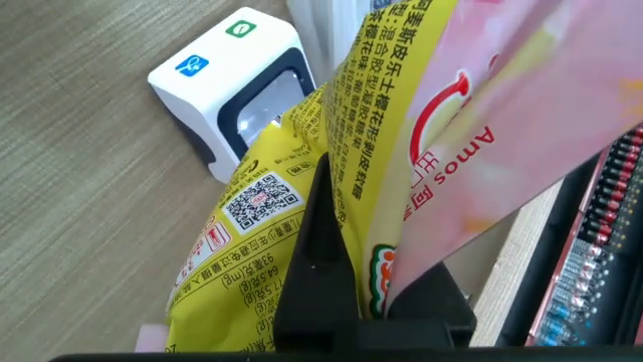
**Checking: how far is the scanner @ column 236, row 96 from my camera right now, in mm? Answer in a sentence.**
The scanner @ column 236, row 96 has a depth from the camera of 207 millimetres.

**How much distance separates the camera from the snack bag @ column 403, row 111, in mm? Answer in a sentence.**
Along the camera's viewing axis, the snack bag @ column 403, row 111 is 59 millimetres out.

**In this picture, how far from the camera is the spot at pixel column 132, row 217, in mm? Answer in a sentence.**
The estimated depth of the spot at pixel column 132, row 217 from the camera is 246 millimetres.

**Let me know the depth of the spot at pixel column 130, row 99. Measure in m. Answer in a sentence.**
The distance from the camera to the spot at pixel column 130, row 99 is 0.212 metres.

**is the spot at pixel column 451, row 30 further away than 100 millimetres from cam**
No.

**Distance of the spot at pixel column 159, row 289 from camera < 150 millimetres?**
No.

